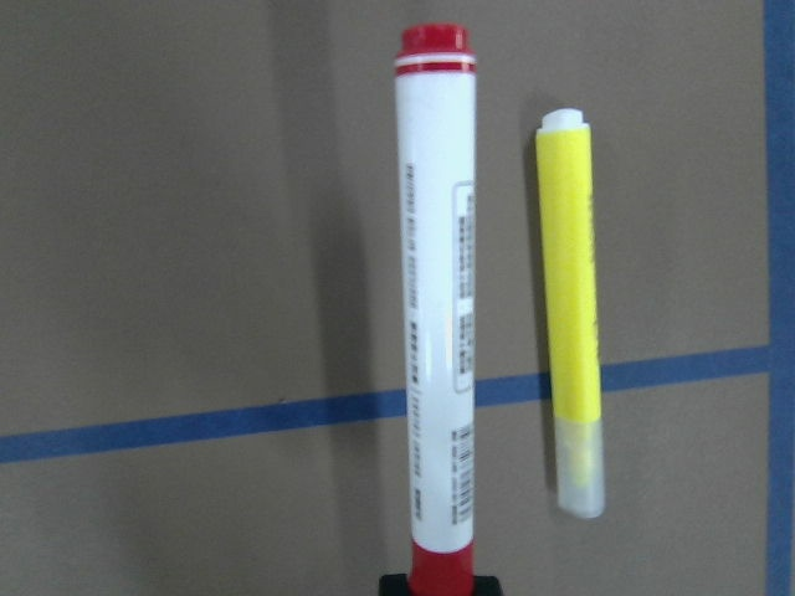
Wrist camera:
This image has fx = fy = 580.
> Estimate the camera's range to the red pen at (435, 309). A rough figure will do. Tell me briefly.
0.11 m from the camera.
> i wonder if the yellow pen at (573, 298) is wider than 0.03 m
No.
> What is the real-world size of the yellow pen at (573, 298) at its longest? A rough figure will do. Tell me briefly.
Approximately 0.13 m.
